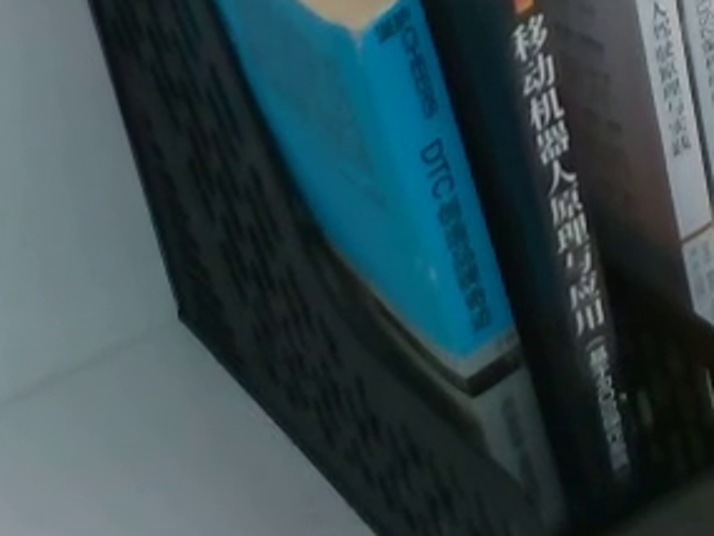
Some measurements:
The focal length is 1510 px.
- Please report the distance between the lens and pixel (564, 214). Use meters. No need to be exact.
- Somewhere near 0.36 meters.
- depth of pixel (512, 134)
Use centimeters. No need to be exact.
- I'd estimate 35 centimeters.
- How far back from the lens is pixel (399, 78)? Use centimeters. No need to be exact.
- It's about 35 centimeters away.
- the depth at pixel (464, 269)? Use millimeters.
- It's roughly 380 millimeters from the lens.
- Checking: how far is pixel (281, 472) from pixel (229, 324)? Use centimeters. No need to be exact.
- 6 centimeters
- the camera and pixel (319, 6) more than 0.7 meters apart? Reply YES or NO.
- NO
